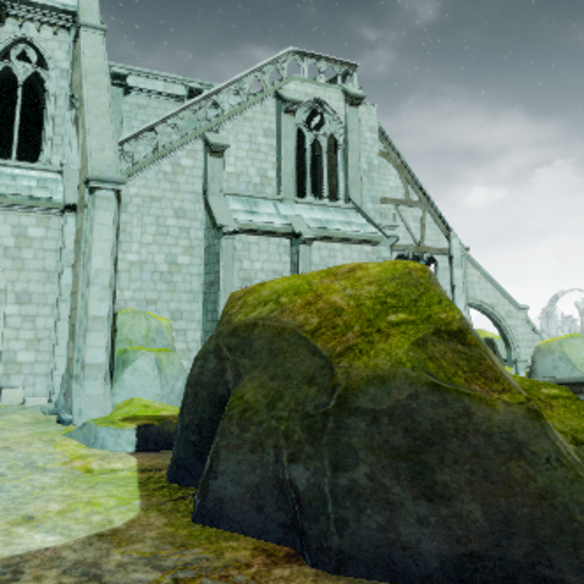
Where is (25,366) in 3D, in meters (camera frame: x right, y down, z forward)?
(-7.73, 2.11, 15.93)

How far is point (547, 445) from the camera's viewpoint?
20.0ft

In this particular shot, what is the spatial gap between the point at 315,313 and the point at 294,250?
12948 millimetres

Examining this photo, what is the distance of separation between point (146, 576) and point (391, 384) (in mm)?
3040

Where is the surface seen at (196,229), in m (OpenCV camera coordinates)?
(-3.56, -2.35, 20.25)

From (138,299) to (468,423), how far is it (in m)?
14.8

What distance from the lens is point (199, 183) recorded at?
66.9 ft

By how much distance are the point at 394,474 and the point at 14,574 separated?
144 inches

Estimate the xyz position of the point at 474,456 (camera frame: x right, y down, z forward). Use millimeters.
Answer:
(1730, 1545, 6000)

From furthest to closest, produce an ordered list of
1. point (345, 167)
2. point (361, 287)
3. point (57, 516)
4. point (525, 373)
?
point (525, 373) > point (345, 167) > point (361, 287) > point (57, 516)

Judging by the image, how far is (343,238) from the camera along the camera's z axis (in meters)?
22.2

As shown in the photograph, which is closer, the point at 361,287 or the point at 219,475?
the point at 219,475

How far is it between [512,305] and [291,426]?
2894 centimetres

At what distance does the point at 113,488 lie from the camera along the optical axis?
8.05 metres

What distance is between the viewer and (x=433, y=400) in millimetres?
6302

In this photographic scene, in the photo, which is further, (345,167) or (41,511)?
(345,167)

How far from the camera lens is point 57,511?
6983 millimetres

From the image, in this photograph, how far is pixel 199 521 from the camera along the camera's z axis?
681 centimetres

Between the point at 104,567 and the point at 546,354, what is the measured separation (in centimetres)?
2508

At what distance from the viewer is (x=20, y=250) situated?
15.9m

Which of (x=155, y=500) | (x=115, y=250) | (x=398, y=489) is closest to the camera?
(x=398, y=489)

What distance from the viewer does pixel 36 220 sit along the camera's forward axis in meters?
16.1
